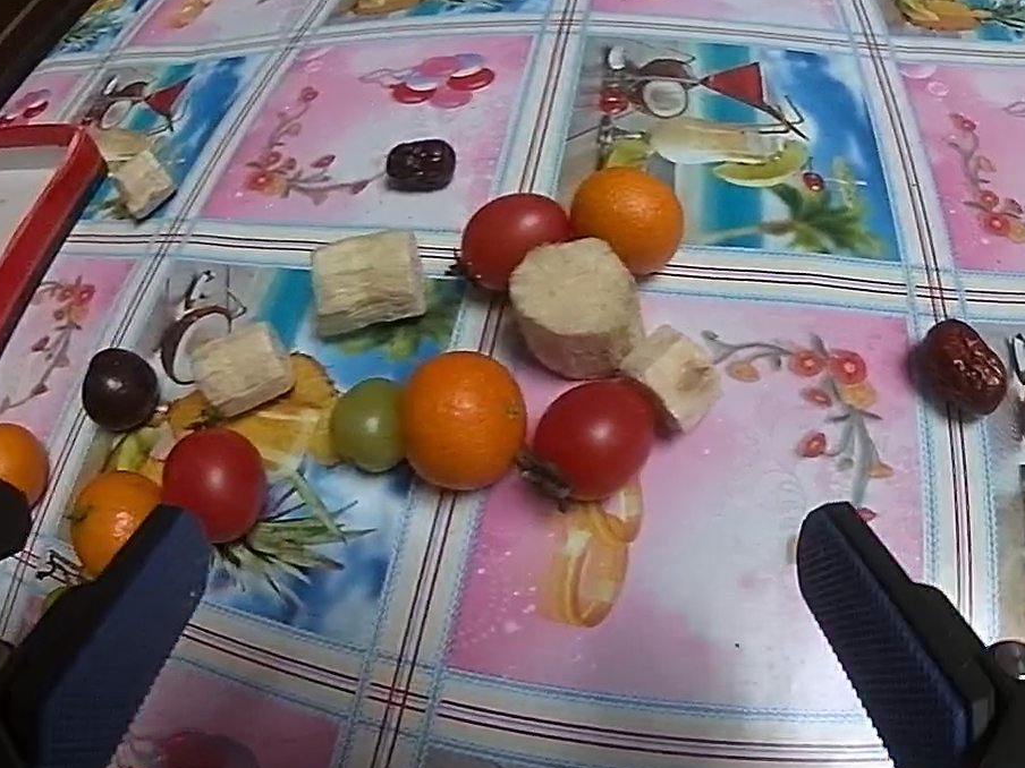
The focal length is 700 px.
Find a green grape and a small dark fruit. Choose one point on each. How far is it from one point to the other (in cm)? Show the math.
Green grape: at (366, 418), depth ≈ 18.4 cm
Small dark fruit: at (958, 361), depth ≈ 16.6 cm
Gap in the image plane ≈ 16.5 cm
Depth gap = 18.4 − 16.6 = 1.8 cm
Straight-line distance = √(gap in the image plane² + depth gap²) = √(16.5² + 1.8²) = 16.6 cm
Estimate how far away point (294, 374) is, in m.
0.220
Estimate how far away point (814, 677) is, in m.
0.142
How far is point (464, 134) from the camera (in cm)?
27.3
